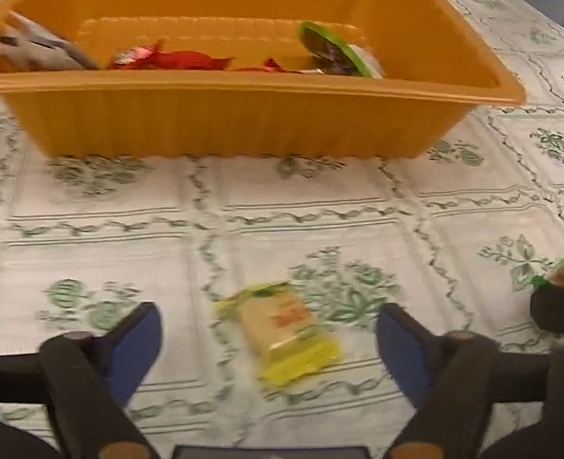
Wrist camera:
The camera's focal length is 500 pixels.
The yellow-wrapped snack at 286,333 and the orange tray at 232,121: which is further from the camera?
the orange tray
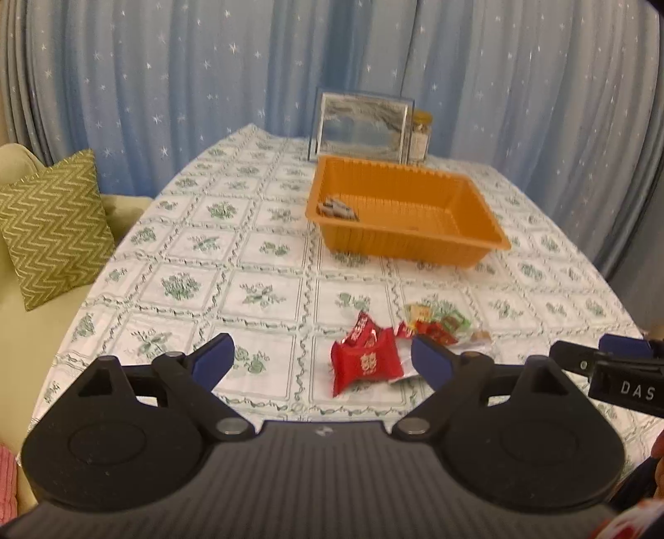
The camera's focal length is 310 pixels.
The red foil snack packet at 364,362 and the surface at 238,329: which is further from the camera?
the surface at 238,329
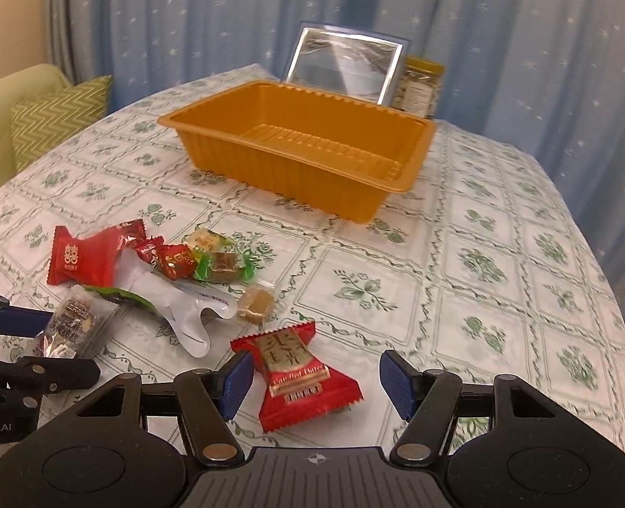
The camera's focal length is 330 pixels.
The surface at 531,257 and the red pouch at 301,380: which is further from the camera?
the surface at 531,257
